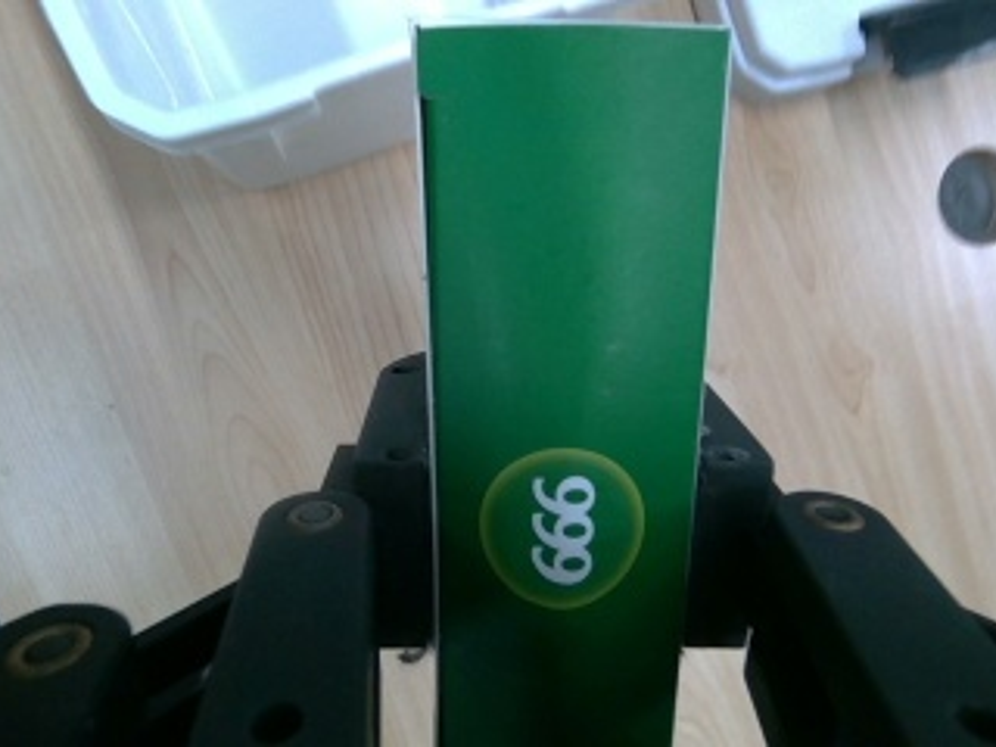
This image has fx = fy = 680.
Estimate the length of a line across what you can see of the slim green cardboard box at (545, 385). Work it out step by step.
True span: about 2.8 cm
Edges: (434, 385), (701, 385)
Span in the image = 701 - 434 = 267 px
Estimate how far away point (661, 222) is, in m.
0.067
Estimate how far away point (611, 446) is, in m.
0.072
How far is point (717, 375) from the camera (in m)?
0.332
